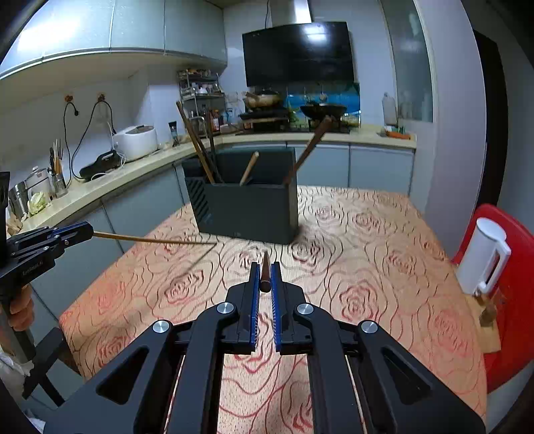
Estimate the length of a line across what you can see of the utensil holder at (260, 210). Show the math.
Actual size: about 16.9 cm
Opposite edges: (238, 149), (242, 238)
Size in pixels = sqrt((242 - 238)^2 + (238 - 149)^2) = 89 px
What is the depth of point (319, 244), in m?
0.365
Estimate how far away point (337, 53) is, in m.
1.059
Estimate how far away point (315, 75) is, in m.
1.219
